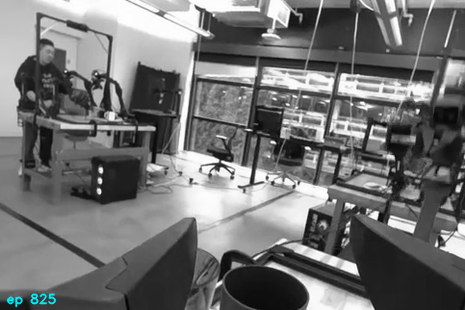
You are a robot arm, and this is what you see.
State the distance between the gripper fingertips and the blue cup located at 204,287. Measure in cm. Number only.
21.3
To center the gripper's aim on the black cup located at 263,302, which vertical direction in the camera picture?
down
